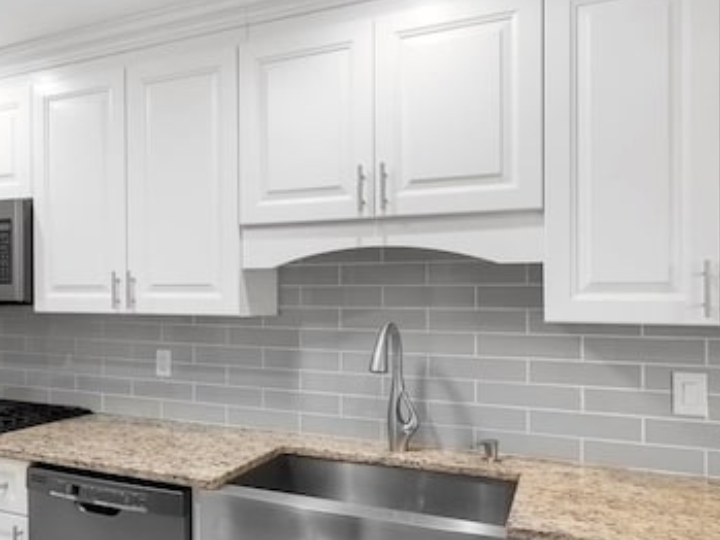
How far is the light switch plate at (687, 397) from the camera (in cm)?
182.5
